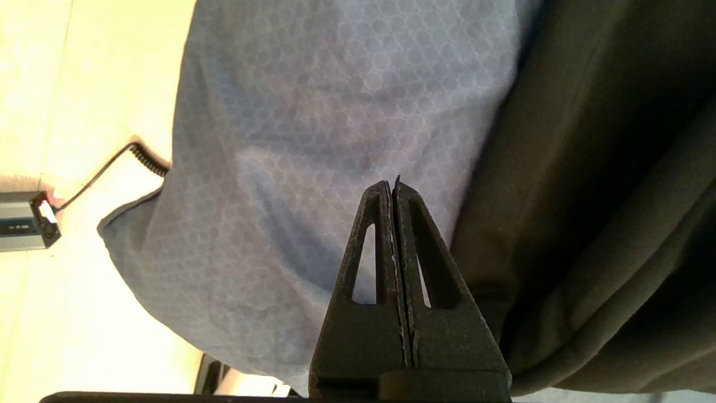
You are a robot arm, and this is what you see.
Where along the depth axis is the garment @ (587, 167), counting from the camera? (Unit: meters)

0.181 m

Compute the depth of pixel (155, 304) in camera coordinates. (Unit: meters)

0.253 m

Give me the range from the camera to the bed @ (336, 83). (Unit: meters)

0.169 m

